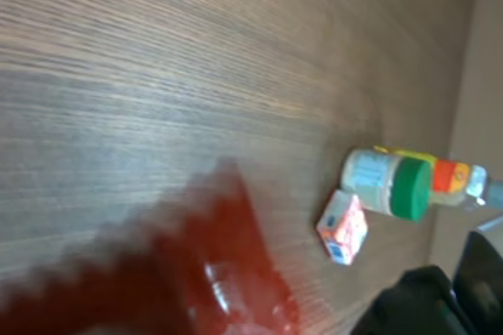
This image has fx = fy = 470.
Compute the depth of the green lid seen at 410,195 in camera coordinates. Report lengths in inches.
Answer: The green lid seen at 410,195 sits about 18.4 inches away.
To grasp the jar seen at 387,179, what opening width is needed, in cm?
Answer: It measures about 6.0 centimetres.
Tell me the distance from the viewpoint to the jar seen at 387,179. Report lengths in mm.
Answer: Estimated at 476 millimetres.
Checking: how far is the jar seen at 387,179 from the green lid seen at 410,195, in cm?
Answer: My estimate is 2.8 centimetres.
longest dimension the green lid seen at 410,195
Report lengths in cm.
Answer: 6.2 centimetres end to end.
